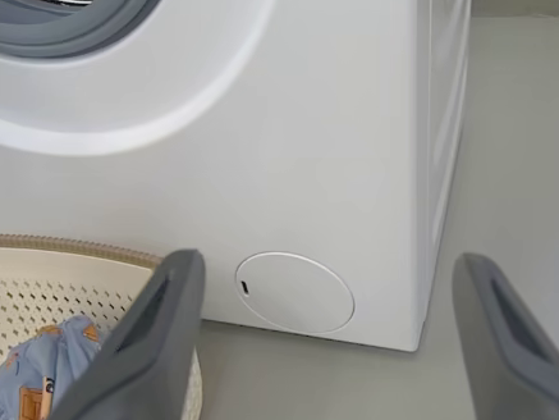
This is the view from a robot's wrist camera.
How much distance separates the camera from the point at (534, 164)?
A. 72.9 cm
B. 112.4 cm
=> A
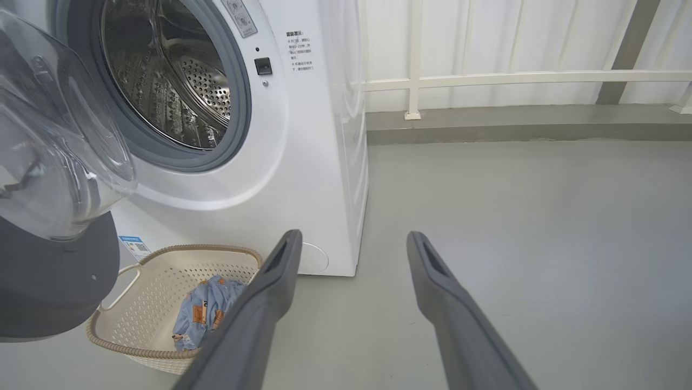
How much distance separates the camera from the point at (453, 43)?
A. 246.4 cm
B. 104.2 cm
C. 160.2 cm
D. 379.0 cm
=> B
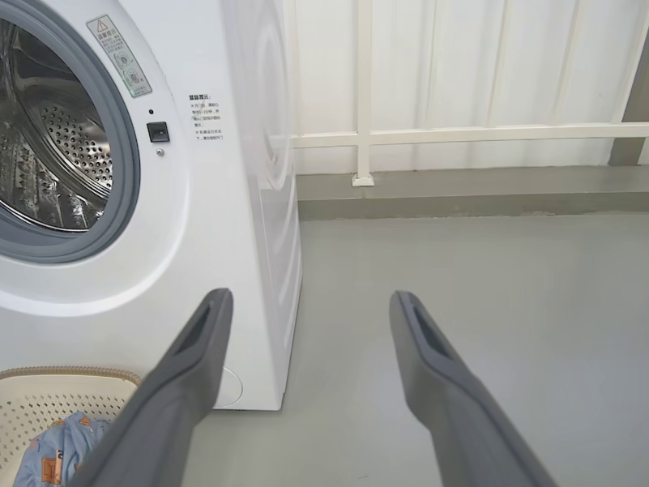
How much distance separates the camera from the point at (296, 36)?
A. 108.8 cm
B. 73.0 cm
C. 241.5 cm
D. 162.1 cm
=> A
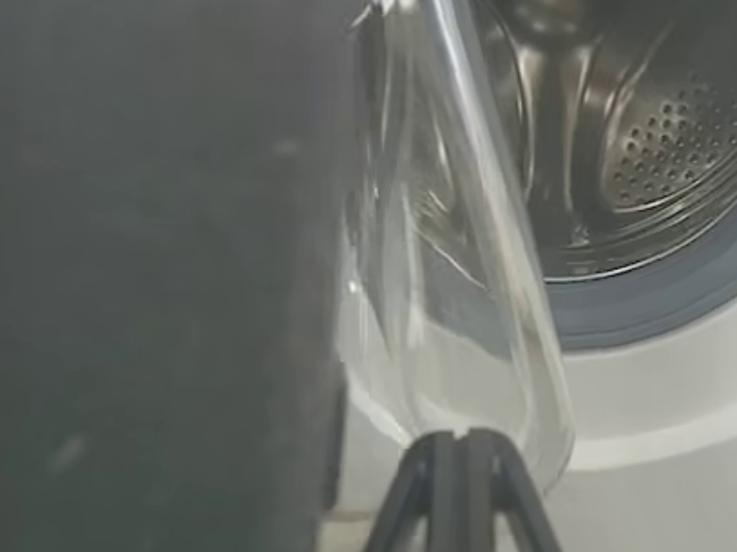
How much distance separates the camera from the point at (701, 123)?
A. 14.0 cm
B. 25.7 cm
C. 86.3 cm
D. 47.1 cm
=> D
